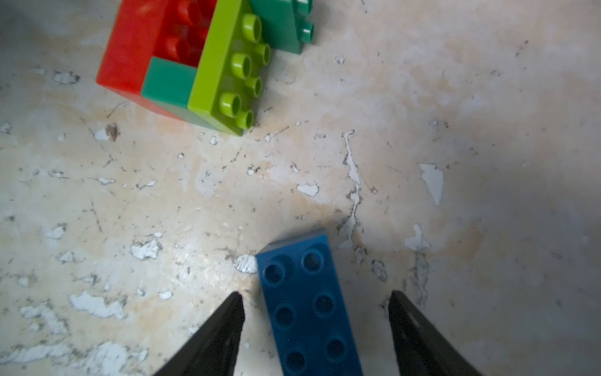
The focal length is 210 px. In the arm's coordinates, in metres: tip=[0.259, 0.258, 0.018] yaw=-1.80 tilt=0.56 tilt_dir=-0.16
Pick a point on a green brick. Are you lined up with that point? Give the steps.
Green brick: at (228, 82)
Going straight down, the gripper lands at: (311, 302)
Error right in the image ≈ -0.035 m
Error up in the image ≈ 0.086 m
Image right, in the arm's axes = (cos(yaw), sin(yaw)) = (cos(-1.80), sin(-1.80)) = (-0.227, -0.974)
Image up, in the arm's axes = (-sin(yaw), cos(yaw)) = (0.974, -0.227)
Move = error right * image right + error up * image up = -0.035 * (-0.227, -0.974) + 0.086 * (0.974, -0.227) = (0.092, 0.015) m
New position = tip + move = (0.259, 0.258) + (0.092, 0.015) = (0.351, 0.273) m
Distance to move = sqrt(0.092^2 + 0.015^2) = 0.093 m
Lined up (within 0.02 m)? 0.093 >= 0.02, so no
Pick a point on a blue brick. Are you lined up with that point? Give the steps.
Blue brick: at (297, 270)
Going straight down, the gripper lands at: (311, 302)
Error right in the image ≈ -0.006 m
Error up in the image ≈ 0.016 m
Image right, in the arm's axes = (cos(yaw), sin(yaw)) = (cos(-1.80), sin(-1.80)) = (-0.227, -0.974)
Image up, in the arm's axes = (-sin(yaw), cos(yaw)) = (0.974, -0.227)
Move = error right * image right + error up * image up = -0.006 * (-0.227, -0.974) + 0.016 * (0.974, -0.227) = (0.017, 0.002) m
New position = tip + move = (0.259, 0.258) + (0.017, 0.002) = (0.276, 0.260) m
Distance to move = sqrt(0.017^2 + 0.002^2) = 0.017 m
Lined up (within 0.02 m)? 0.017 < 0.02, so yes
